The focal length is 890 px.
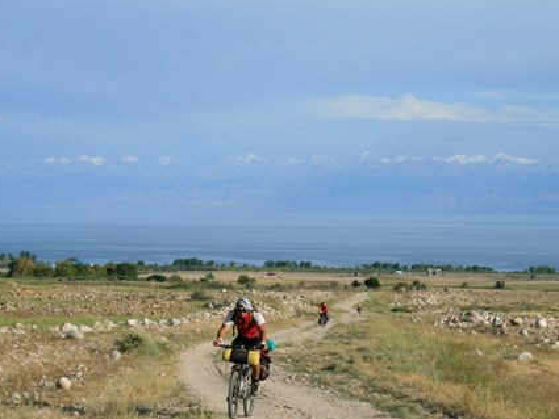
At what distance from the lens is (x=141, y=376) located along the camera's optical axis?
18.8 m

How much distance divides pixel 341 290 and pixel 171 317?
35.1 m

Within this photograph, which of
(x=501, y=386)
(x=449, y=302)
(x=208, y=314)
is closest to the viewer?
(x=501, y=386)

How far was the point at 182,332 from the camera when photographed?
102 feet

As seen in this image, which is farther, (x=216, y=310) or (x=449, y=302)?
(x=449, y=302)

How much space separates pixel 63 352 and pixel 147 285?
46054 mm

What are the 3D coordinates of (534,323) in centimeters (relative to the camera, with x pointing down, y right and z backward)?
(564, 1257, -4368)

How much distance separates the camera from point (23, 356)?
21324 millimetres

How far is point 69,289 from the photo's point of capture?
192ft

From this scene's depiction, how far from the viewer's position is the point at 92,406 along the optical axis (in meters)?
15.0

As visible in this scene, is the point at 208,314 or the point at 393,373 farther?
the point at 208,314

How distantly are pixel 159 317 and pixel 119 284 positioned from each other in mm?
30529

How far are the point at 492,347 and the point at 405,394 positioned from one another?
1299 cm

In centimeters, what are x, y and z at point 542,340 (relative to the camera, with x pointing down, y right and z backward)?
(507, 1014, -3417)

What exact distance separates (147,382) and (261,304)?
2914 centimetres

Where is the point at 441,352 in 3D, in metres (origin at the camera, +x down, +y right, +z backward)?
(4.16, 4.69, -25.75)

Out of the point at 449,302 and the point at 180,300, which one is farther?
the point at 449,302

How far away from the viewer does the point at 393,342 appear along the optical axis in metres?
28.8

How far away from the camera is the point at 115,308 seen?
147ft

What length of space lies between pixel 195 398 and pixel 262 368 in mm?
2526

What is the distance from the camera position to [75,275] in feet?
263

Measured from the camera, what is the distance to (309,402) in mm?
16457

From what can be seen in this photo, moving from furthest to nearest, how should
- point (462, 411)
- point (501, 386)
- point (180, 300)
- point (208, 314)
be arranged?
point (180, 300) > point (208, 314) > point (501, 386) > point (462, 411)
